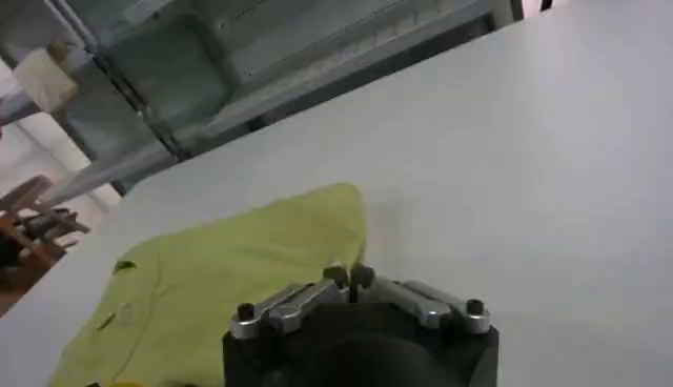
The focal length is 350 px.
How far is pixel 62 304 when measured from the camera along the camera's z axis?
16.31 inches

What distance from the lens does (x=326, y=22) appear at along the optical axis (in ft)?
3.913

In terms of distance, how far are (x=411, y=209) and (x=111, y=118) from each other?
1808mm

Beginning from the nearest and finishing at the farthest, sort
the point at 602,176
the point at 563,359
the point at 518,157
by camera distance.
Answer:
1. the point at 563,359
2. the point at 602,176
3. the point at 518,157

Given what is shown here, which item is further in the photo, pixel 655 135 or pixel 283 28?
pixel 283 28

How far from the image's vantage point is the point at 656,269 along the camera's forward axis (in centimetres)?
14.5

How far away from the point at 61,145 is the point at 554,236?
259.8 centimetres

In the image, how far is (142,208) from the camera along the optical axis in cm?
55.8

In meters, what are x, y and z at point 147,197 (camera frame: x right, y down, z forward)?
(-0.331, -0.005, 0.593)

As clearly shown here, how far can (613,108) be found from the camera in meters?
0.229

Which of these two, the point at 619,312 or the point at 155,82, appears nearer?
the point at 619,312

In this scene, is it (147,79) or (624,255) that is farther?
(147,79)

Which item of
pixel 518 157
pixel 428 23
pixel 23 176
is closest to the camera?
pixel 518 157

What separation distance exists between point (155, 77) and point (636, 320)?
1.188 metres

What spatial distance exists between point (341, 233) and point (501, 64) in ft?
0.825

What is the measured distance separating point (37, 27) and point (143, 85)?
0.925 meters

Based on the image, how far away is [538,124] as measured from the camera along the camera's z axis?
9.99 inches

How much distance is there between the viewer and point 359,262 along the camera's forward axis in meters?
0.231

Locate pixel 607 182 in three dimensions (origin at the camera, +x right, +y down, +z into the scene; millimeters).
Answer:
(146, -10, 189)

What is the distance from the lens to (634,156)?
0.193 m

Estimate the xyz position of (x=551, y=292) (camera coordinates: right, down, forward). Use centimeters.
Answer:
(9.6, 4.2, 15.8)

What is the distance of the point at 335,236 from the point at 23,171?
2643 millimetres

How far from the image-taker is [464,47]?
433mm
